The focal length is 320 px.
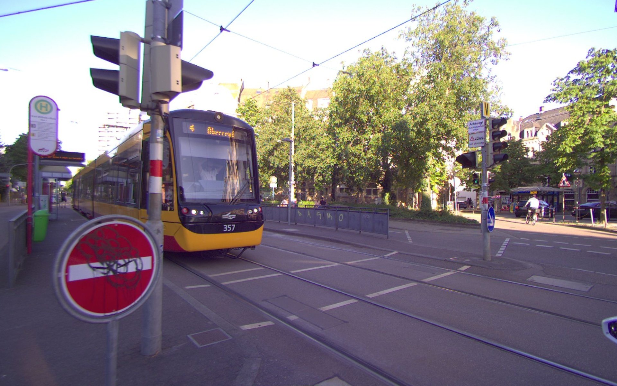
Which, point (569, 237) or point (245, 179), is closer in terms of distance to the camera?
point (245, 179)

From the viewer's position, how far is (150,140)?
2859 mm

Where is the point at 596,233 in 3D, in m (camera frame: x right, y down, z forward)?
(12.80, 1.65, 14.20)

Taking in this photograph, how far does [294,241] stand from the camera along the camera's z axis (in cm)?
991

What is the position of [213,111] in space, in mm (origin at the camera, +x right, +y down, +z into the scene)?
(-2190, -1809, 7138)

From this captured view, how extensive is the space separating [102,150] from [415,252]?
43.3 ft

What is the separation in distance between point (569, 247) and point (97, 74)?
12484mm

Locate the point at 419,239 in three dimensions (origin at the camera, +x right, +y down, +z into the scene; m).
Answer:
(3.73, 1.44, 10.82)

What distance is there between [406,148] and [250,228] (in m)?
17.0

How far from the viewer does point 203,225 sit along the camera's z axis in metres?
6.46

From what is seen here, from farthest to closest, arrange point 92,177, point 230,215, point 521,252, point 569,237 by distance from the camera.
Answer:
point 92,177
point 569,237
point 521,252
point 230,215

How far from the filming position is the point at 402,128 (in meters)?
15.5

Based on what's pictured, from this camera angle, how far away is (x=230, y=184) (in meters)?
7.32

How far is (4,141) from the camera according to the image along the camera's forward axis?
6259 centimetres

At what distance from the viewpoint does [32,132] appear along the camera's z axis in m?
7.42

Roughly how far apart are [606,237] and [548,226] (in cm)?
482

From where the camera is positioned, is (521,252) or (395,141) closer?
(521,252)

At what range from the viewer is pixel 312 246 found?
9010 mm

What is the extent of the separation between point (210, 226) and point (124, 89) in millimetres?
4245

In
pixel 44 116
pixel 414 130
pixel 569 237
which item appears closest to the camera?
pixel 44 116

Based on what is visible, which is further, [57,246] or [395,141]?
[395,141]

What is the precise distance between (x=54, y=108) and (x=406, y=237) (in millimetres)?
10773

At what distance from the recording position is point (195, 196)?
21.6 ft
